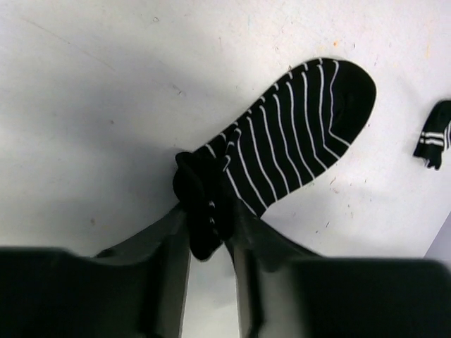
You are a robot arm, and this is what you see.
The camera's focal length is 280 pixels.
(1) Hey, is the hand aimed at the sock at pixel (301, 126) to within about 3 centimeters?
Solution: No.
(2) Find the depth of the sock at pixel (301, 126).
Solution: 19.1 centimeters.
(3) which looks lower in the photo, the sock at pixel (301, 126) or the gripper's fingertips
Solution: The gripper's fingertips.
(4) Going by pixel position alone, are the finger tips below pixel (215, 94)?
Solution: Yes.
